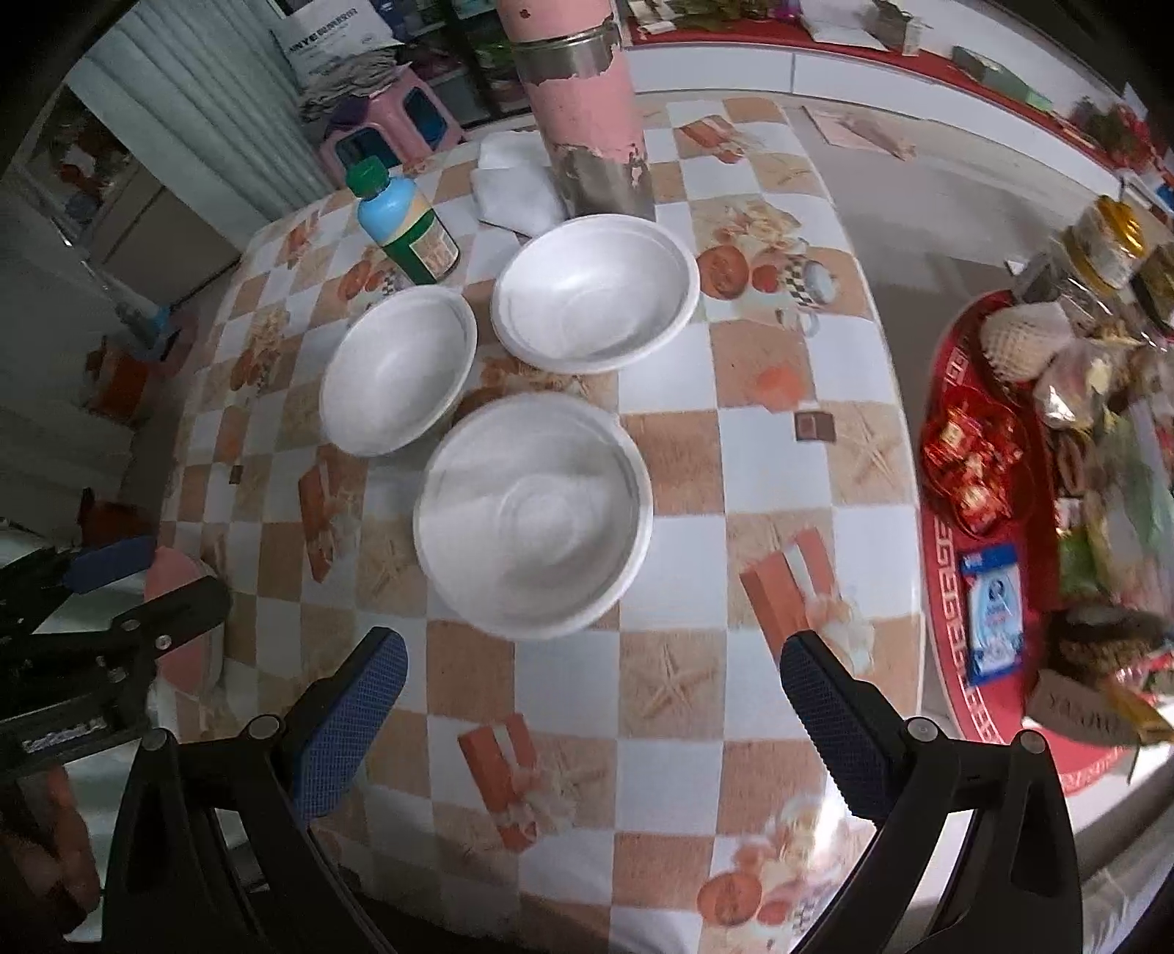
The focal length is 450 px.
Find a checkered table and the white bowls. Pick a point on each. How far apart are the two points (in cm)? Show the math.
Checkered table: at (770, 469), depth ≈ 24.3 cm
White bowls: at (531, 514), depth ≈ 27.0 cm
Difference in the image plane ≈ 14.0 cm
Depth difference = 27.0 - 24.3 = 2.7 cm
Total distance = √(difference in the image plane² + depth difference²) = √(14.0² + 2.7²) = 14.3 cm
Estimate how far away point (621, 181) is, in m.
0.25
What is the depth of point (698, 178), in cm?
30.3
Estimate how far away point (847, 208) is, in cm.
85.7
